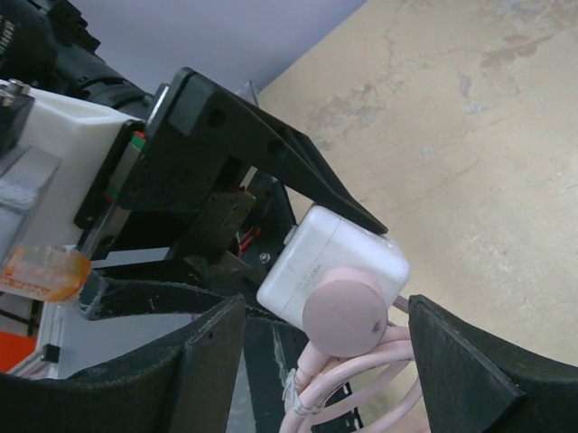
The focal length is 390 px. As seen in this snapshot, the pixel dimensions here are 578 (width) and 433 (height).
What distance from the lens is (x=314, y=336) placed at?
162 mm

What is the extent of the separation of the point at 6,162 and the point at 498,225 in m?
0.349

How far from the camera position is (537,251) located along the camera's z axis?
1.010ft

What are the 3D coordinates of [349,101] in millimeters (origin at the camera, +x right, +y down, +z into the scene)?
(85, -161, 543)

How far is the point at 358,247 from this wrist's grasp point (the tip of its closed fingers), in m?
0.036

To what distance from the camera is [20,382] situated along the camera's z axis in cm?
4.4

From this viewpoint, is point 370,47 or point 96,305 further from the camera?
point 370,47

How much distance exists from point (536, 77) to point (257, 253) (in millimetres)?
370

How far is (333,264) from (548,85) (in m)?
0.340

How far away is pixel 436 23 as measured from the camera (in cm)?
50.2

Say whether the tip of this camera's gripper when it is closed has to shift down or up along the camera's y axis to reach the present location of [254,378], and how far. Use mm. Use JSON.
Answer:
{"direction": "down", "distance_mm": 149}

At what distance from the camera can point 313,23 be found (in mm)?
652

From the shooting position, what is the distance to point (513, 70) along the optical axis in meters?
0.397

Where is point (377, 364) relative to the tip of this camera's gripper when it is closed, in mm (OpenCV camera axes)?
(24, 36, 18)

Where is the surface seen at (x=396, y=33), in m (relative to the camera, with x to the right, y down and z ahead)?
(0.153, -0.259, 0.542)

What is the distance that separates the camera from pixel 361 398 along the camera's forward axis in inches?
8.50

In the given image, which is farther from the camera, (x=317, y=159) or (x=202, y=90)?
(x=317, y=159)

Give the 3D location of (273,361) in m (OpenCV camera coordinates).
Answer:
(-0.016, 0.157, 0.425)

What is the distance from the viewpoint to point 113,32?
624 millimetres

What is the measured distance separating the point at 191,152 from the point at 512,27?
43.0 centimetres

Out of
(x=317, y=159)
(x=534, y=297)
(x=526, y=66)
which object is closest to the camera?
(x=317, y=159)

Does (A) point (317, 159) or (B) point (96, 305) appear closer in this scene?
(B) point (96, 305)

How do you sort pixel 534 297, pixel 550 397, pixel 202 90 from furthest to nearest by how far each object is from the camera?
pixel 534 297, pixel 202 90, pixel 550 397

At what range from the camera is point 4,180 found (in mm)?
111

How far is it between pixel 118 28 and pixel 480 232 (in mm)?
591

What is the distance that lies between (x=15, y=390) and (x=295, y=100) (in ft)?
2.012

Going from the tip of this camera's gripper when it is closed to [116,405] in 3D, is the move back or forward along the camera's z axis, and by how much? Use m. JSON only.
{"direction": "back", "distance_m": 0.086}
